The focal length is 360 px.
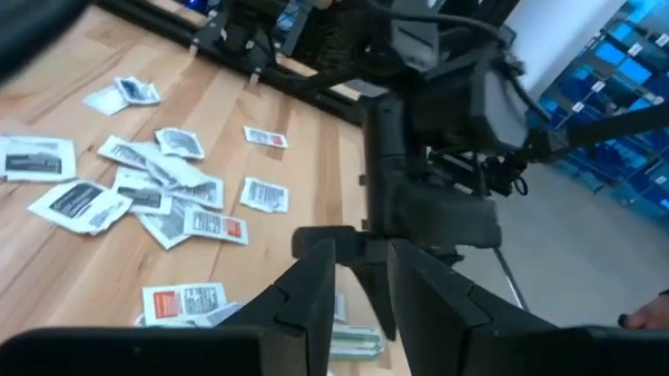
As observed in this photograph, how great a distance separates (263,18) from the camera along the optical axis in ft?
1.96

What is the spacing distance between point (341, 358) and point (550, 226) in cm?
340.2

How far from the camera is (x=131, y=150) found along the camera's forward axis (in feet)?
1.19

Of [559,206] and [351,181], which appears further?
[559,206]

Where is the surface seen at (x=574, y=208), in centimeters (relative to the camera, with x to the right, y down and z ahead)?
(256.5, 22.1, 383.7)

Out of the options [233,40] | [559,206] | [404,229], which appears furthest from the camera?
[559,206]

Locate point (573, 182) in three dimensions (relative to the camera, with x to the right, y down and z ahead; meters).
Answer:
(3.041, -0.062, 4.575)

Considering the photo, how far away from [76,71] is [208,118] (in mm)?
156

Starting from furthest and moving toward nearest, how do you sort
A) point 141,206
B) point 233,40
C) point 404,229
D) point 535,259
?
point 535,259
point 233,40
point 141,206
point 404,229

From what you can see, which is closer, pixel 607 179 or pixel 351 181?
pixel 351 181

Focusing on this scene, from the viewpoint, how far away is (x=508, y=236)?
101.98 inches

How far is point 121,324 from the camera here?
0.795 feet

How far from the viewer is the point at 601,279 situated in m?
2.79

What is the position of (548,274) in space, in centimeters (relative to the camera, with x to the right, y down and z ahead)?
(146.1, 59.0, 245.0)

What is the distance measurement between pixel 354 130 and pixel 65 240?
494mm

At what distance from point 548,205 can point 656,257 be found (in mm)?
1539

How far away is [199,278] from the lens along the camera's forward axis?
296mm

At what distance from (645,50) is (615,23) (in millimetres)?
398

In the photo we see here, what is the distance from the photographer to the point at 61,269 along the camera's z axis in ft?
0.82

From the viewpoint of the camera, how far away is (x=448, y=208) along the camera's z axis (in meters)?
0.25

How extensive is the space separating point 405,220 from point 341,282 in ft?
0.44

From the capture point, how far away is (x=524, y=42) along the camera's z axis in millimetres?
3424
